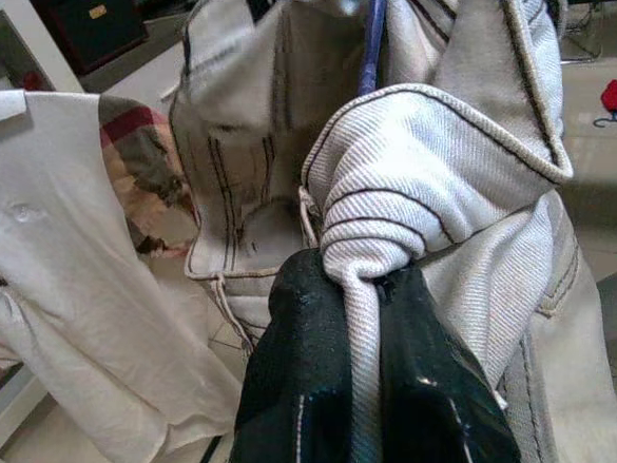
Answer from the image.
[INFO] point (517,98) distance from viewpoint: 10 centimetres
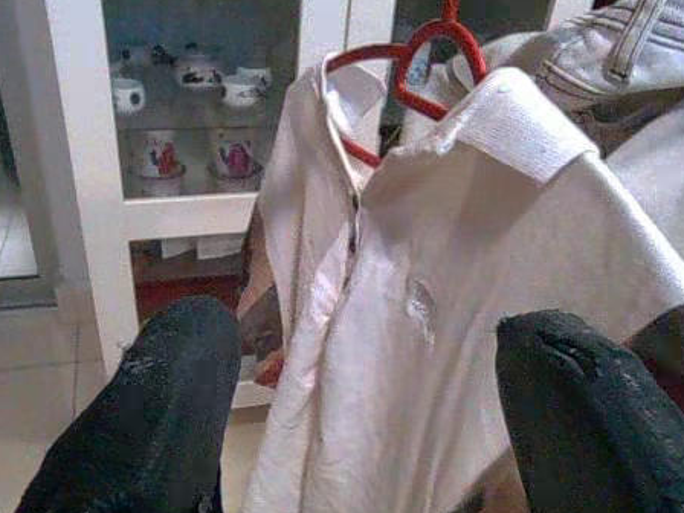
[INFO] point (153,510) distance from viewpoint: 6 centimetres
